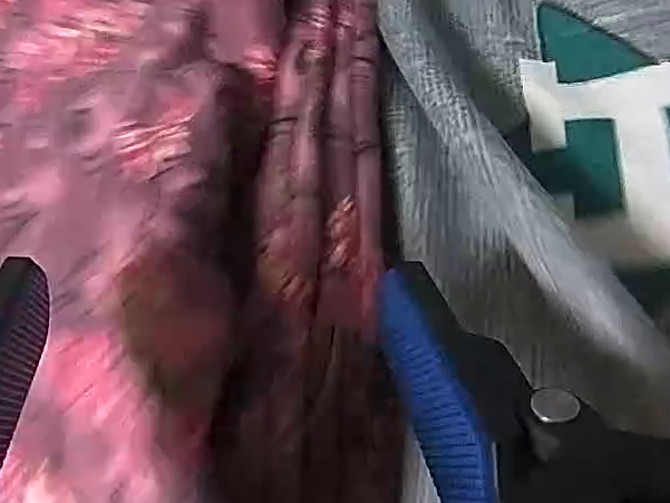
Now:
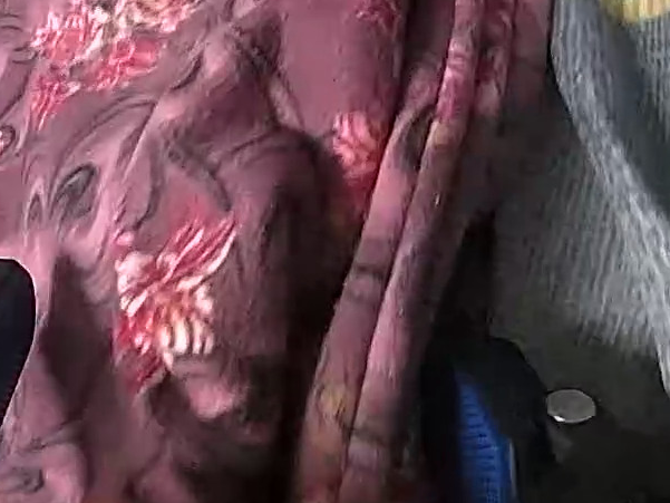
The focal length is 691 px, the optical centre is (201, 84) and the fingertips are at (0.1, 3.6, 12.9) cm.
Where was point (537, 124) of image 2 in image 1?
[369, 59]
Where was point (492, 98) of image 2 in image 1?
[343, 35]
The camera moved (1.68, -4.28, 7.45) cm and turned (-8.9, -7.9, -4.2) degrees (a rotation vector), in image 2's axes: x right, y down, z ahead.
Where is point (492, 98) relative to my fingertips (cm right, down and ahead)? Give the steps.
Match in image 1: (343, 35)
Lens distortion: large, but it has little effect on this depth
Without the rotation = (343, 35) rotated by (8.9, 7.9, 4.2) degrees = (458, -64)
Shift in y = -64 − 98 = -162 px
Pixels from centre = -64 − 84 = -148 px
Depth = (focal length × move down − pixels from centre × move ahead) / shift = (691 × (-4.28) − (-148) × 7.45) / (-162) = (-2957.48 − (-1102.6)) / (-162) = -1854.88 / (-162) = 11.4 cm
Right of the camera ≈ 5.2 cm
Down from the camera ≈ 0.2 cm
From the fingertips = (right, down, depth) − fingertips = (5.2, 0.2, 11.4) − (0.1, 3.6, 12.9) = (5.1, -3.4, -1.5) cm
Between the fingers? no
